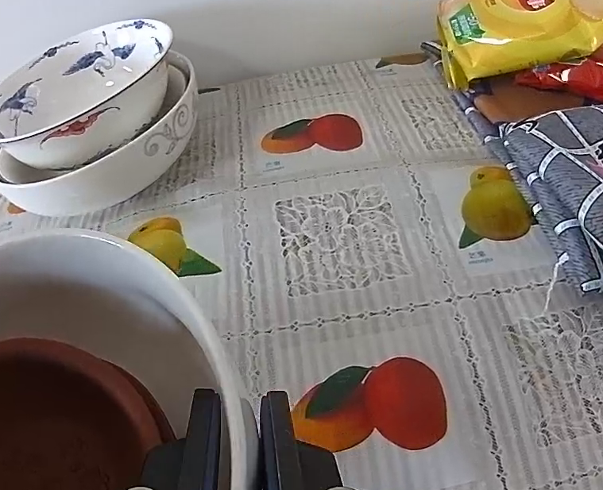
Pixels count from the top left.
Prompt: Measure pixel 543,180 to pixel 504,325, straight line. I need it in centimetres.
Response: 9.9 cm

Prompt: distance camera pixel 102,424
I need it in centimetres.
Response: 10.8 cm

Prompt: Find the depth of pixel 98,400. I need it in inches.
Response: 4.3 in

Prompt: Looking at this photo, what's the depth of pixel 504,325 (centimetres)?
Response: 27.1 cm

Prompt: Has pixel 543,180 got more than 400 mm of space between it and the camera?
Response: No

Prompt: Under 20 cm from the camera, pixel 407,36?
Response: No

